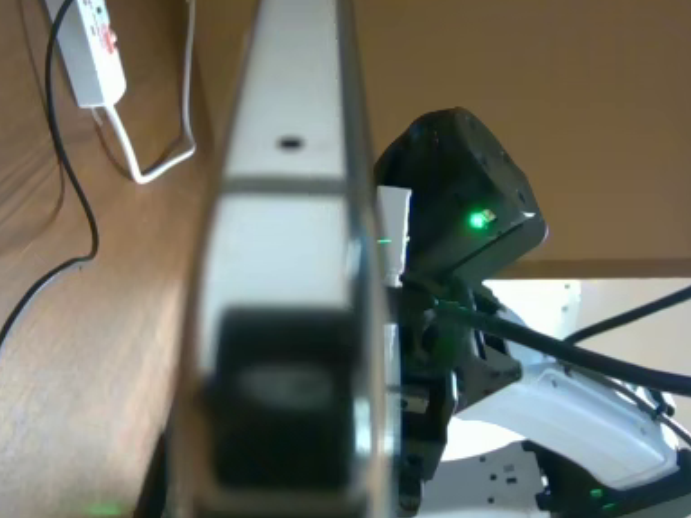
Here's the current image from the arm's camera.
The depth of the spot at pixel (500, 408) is 13.4 in.
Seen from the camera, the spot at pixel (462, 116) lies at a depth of 9.9 in.
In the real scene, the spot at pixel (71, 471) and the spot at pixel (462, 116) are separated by 14.5 in, point to point.
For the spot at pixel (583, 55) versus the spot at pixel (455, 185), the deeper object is the spot at pixel (583, 55).
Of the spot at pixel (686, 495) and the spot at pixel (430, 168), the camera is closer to the spot at pixel (430, 168).
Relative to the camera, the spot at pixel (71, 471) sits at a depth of 16.3 in.
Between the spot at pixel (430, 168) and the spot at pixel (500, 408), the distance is 6.6 in.
